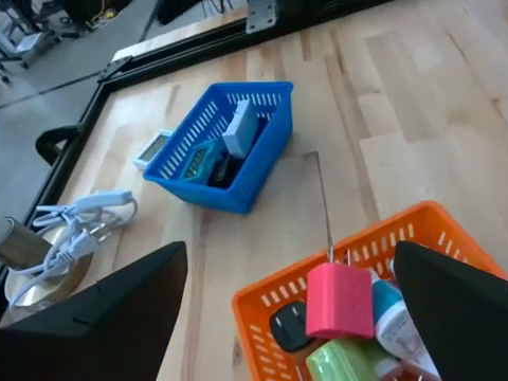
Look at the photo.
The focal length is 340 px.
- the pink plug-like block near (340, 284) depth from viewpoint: 7.7 in.
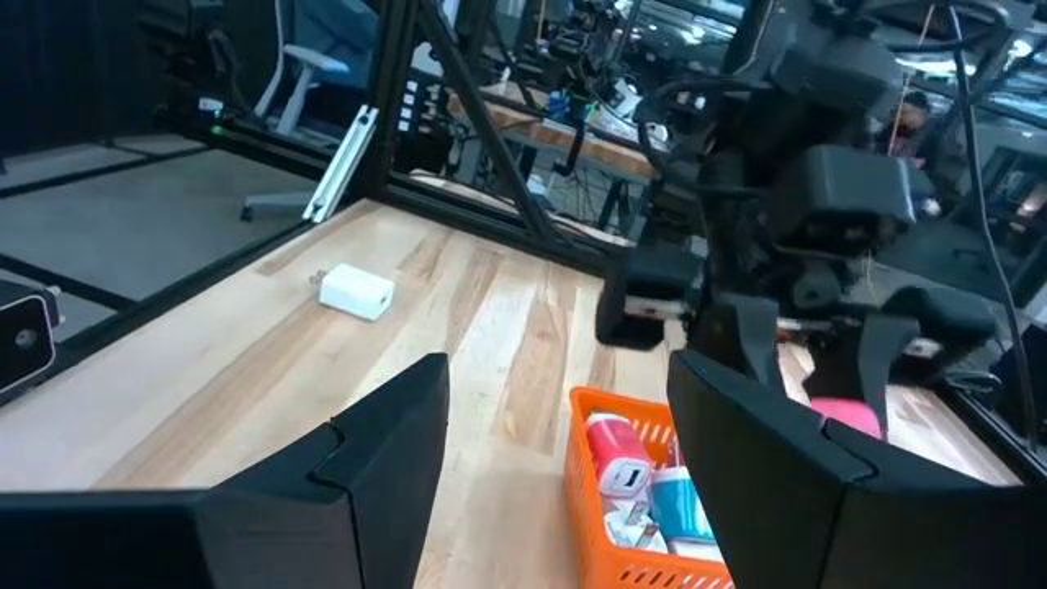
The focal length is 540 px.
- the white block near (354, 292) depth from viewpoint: 16.2 in.
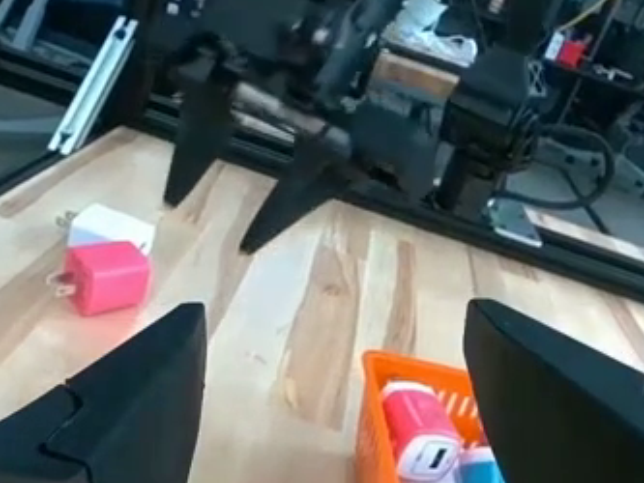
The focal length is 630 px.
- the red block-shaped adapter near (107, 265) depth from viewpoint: 14.3 in.
